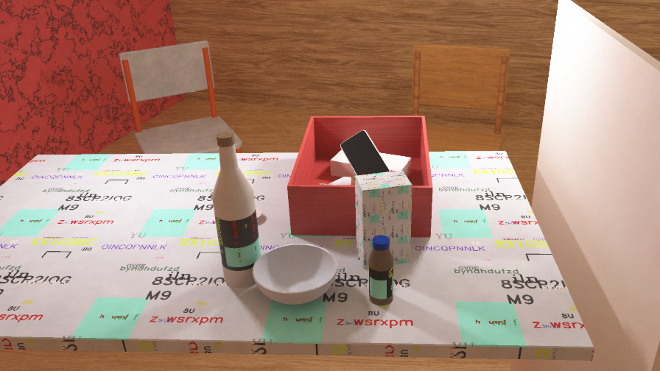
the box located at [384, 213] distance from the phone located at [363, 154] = 0.30m.
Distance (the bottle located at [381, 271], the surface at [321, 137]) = 0.65m.
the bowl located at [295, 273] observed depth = 1.17m.
